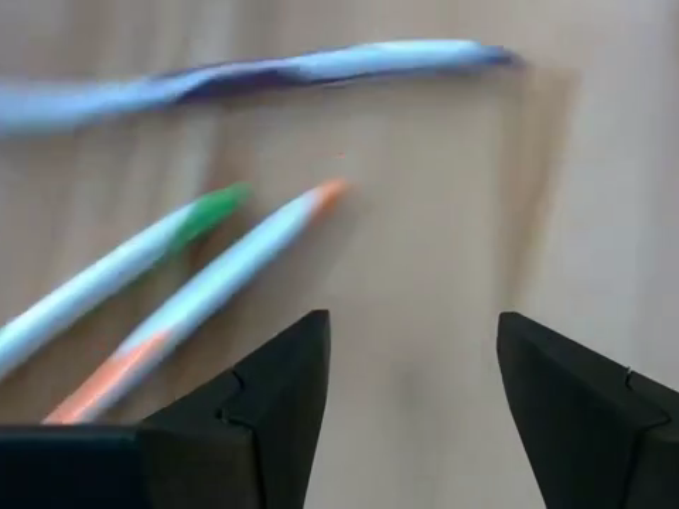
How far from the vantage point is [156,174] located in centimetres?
14.4

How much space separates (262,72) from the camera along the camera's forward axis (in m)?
0.14

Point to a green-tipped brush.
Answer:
[84, 289]

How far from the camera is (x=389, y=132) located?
0.17 metres

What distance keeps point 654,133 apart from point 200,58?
0.19 metres

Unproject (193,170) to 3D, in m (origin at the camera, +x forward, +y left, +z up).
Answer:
(0.148, 0.046, 0.026)

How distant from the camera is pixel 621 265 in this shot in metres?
0.20

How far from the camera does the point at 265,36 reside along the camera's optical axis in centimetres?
14.8

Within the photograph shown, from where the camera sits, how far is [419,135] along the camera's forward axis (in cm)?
17.1

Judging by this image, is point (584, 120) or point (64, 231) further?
point (584, 120)

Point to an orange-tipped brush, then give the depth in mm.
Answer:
(191,306), 134 mm

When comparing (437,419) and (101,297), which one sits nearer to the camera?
(101,297)

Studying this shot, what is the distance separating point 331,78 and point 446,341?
106 mm

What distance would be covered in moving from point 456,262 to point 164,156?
109mm

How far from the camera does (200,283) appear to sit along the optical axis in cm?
13.4

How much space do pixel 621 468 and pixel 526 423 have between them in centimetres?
2.9

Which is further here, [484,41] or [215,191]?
[484,41]

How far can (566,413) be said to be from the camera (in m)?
0.07

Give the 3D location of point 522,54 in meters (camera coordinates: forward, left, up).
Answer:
(0.178, -0.073, 0.080)
